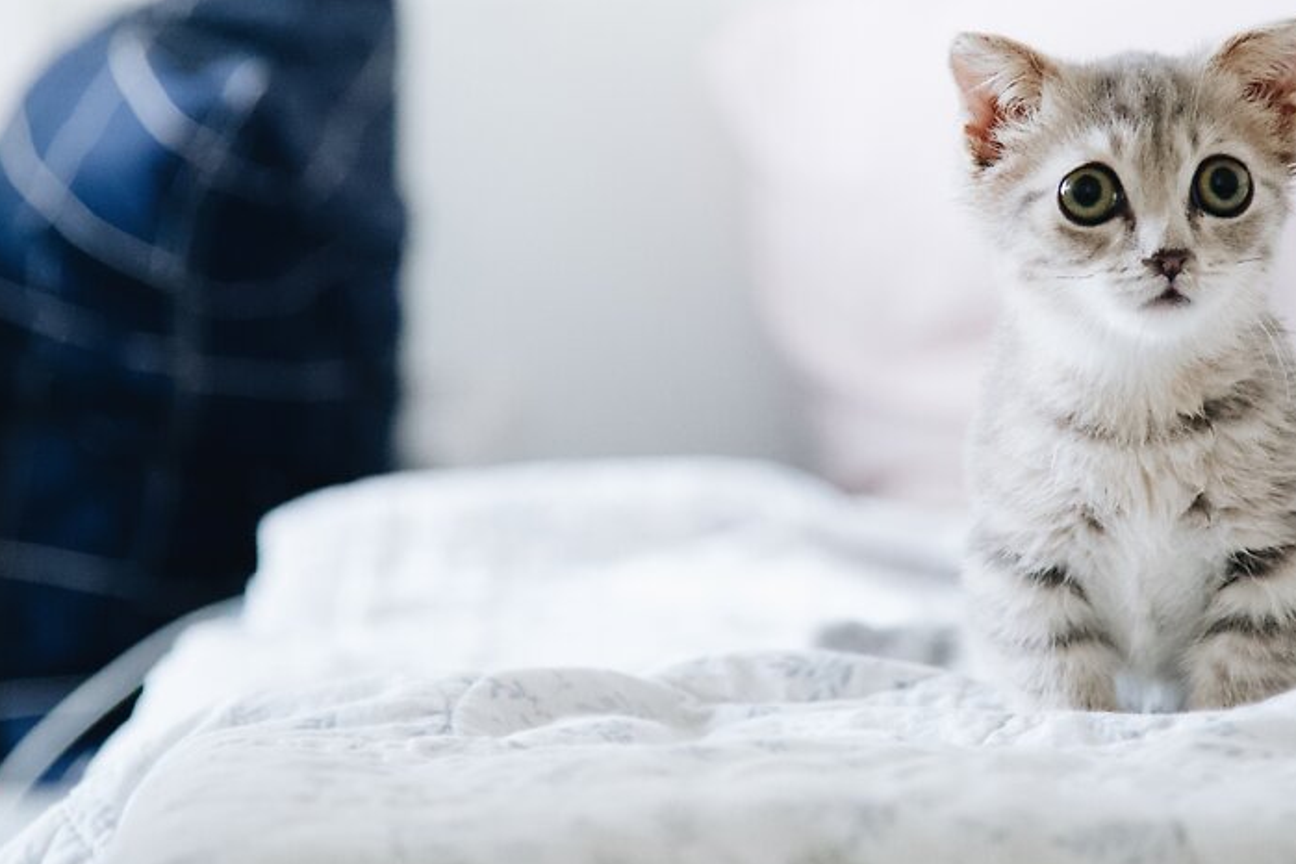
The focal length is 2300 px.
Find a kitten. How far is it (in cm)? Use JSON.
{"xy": [1152, 392], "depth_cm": 65.4}
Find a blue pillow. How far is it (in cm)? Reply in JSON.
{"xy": [171, 316], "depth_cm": 98.4}
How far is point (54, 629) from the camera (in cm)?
97.2
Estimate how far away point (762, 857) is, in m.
0.456
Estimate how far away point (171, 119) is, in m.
0.963
